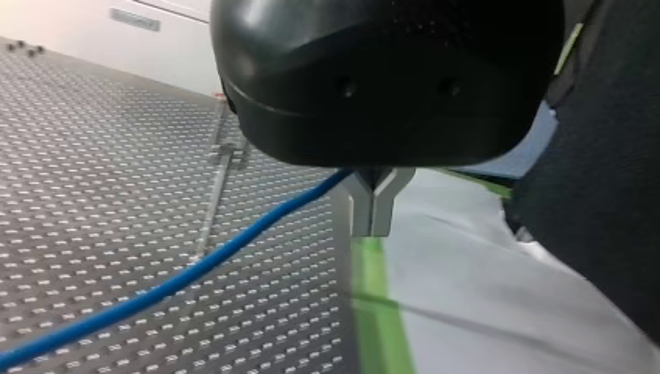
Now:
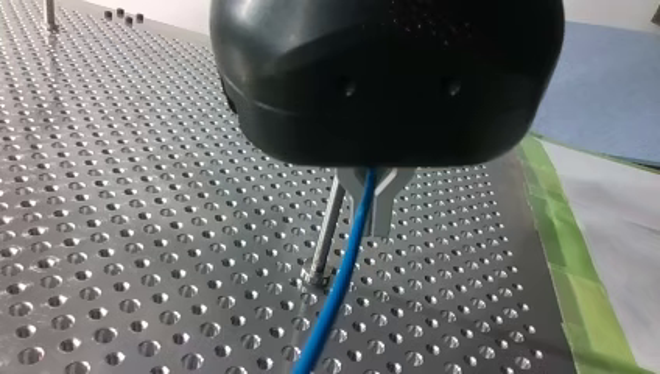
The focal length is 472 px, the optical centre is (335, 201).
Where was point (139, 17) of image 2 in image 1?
[39, 49]
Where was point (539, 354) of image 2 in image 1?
[335, 295]
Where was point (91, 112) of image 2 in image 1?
[22, 149]
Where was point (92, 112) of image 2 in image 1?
[23, 149]
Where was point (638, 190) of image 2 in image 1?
[434, 189]
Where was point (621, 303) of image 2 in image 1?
[395, 264]
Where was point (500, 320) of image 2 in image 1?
[316, 278]
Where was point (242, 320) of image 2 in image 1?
hidden
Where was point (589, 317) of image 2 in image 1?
[371, 273]
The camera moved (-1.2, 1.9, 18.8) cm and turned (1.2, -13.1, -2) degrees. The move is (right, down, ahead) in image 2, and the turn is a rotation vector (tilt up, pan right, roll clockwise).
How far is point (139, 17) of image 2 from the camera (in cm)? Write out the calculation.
Match in image 1: (39, 49)
Lens distortion: small
With the camera's turn undone = (39, 49) rotated by (-1.2, 13.1, 2) degrees = (178, 67)
Parallax in y = 67 - 17 = 50 px
Pixels from centre = 67 - 201 = -134 px
Depth = (focal length · move down - pixels from centre · move ahead) / parallax = (472 · 1.9 - (-134) · 18.8) / 50 = (896.8 - (-2519.2)) / 50 = 3416 / 50 = 68.3 cm
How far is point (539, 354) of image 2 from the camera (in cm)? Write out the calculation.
Match in image 1: (335, 295)
Lens distortion: small
With the camera's turn undone = (335, 295) rotated by (-1.2, 13.1, 2) degrees = (441, 310)
Parallax in x = 441 - 539 = -98 px
Pixels from centre = 441 - 335 = 106 px
Depth = (focal length · move right - pixels from centre · move ahead) / parallax = (472 · (-1.2) - 106 · 18.8) / (-98) = (-566.4 - 1992.8) / (-98) = -2559.2 / (-98) = 26.1 cm
